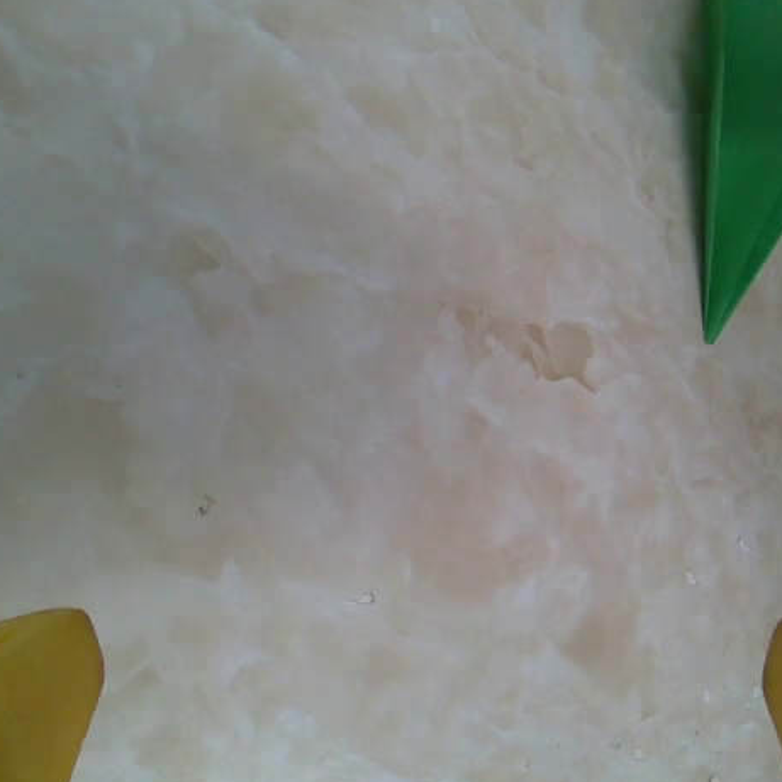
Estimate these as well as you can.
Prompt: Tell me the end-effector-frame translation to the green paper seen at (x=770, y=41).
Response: Right by 17.6 cm, then up by 9.1 cm, then forward by 32.5 cm

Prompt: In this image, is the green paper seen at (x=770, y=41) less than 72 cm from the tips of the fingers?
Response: Yes

